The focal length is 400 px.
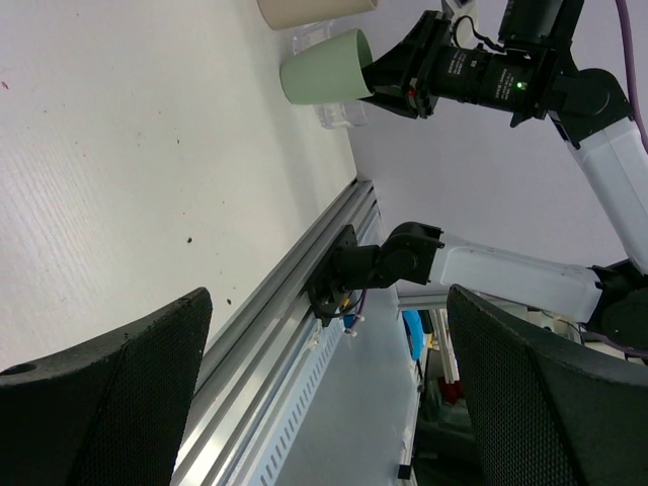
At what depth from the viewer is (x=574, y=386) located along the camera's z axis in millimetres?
68

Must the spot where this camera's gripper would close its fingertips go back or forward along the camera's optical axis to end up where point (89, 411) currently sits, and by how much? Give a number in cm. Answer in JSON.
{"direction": "back", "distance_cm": 7.3}

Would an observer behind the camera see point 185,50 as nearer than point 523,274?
Yes

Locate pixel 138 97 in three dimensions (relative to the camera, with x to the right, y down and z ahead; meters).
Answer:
(-0.137, -0.105, 0.281)

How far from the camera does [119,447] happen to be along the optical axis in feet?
0.284

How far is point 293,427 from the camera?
43.0 centimetres

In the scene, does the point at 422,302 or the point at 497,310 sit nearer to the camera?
the point at 497,310

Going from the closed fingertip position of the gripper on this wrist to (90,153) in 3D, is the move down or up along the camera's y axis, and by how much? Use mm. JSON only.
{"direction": "up", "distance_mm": 75}

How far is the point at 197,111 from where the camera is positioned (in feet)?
1.116

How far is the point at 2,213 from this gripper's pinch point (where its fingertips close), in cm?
16.9

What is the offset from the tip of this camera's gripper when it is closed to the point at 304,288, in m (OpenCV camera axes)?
(-0.030, 0.035, 0.341)

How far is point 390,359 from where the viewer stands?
0.827m

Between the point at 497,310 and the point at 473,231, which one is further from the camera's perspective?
the point at 473,231

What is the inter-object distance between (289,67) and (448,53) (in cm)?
18.8

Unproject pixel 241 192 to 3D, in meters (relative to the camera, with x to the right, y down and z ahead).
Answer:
(-0.086, -0.051, 0.388)

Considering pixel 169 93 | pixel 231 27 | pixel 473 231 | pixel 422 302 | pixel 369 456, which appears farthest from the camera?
pixel 422 302

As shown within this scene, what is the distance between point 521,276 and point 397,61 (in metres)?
0.290

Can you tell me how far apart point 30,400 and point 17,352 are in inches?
6.74

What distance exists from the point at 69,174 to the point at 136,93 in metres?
0.086

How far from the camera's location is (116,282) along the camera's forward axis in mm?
249

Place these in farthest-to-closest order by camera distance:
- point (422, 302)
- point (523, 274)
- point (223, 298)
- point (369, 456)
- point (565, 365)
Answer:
point (422, 302)
point (369, 456)
point (523, 274)
point (223, 298)
point (565, 365)

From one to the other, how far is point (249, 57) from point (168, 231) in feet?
0.784

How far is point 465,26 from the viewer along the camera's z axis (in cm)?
47.2

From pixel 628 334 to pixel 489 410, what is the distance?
1.466 feet

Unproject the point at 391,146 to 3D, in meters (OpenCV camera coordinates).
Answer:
(0.123, -0.197, 0.794)

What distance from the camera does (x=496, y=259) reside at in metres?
0.481

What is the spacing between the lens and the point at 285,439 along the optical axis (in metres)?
0.411
